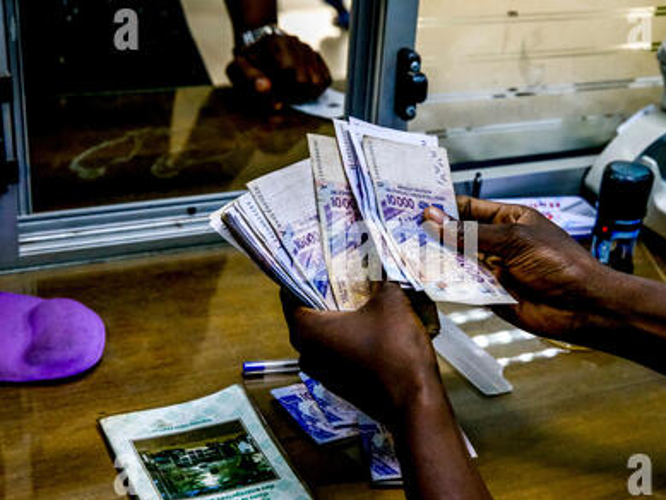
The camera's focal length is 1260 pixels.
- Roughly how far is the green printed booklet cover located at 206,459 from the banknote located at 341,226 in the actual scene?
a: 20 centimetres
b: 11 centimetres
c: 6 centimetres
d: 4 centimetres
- a
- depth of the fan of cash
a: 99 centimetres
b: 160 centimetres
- a
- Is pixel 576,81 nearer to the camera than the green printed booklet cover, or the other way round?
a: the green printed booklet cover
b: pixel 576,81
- a
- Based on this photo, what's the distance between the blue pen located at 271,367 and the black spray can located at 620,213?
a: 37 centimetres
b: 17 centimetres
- a
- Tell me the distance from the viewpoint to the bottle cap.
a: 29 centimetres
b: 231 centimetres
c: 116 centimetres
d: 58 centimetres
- c
